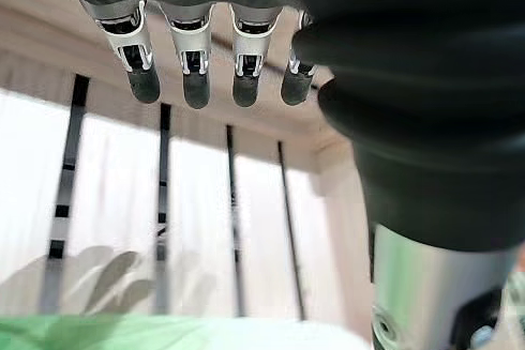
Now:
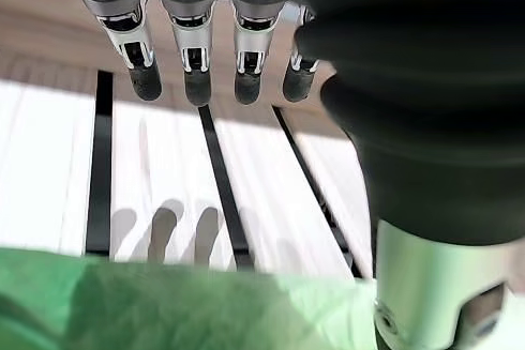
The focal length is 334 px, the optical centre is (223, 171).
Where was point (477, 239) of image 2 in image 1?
on the gripper
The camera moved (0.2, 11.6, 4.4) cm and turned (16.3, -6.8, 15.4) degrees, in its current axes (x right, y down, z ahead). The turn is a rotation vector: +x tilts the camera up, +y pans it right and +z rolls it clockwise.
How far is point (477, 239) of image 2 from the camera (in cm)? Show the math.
Same point in image 1: it moves with the camera, so can't triangulate
Depth by eye ≈ 7.1 cm
